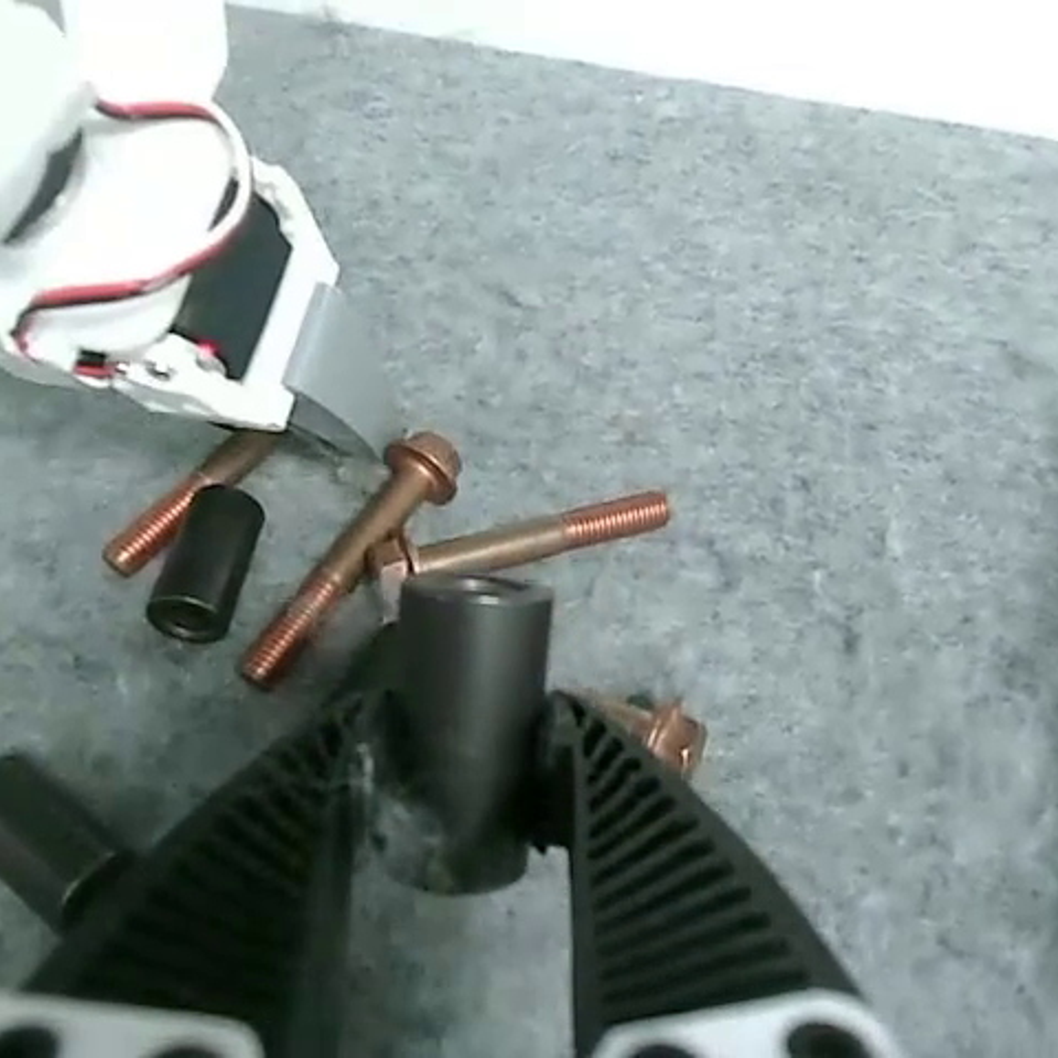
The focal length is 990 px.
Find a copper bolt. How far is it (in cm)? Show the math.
Position in the image: (424, 461)
Edges: (242, 656), (449, 442)
Span in pixels = √((449 - 242)² + (656 - 442)²) = 298 px
Actual span ≈ 7.3 cm
Depth = focal length × actual span / span in pixels = 990 × 7.3 / 298 = 24.3 cm
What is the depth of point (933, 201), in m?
0.360
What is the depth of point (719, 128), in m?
0.390
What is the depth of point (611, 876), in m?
0.096
